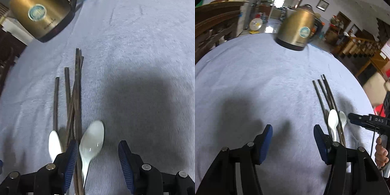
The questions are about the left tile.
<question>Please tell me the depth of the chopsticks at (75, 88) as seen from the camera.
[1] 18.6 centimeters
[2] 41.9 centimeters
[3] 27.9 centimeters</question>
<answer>[1]</answer>
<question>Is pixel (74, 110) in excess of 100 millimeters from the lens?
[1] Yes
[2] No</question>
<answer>[1]</answer>
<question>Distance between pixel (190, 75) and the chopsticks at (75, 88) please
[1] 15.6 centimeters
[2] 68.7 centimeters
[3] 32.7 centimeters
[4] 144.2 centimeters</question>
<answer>[1]</answer>
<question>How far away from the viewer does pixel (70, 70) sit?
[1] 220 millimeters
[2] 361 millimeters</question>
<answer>[1]</answer>
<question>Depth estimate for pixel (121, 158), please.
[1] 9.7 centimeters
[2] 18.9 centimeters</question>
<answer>[1]</answer>
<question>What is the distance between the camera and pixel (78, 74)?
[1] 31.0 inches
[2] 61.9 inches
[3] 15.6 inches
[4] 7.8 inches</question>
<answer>[4]</answer>
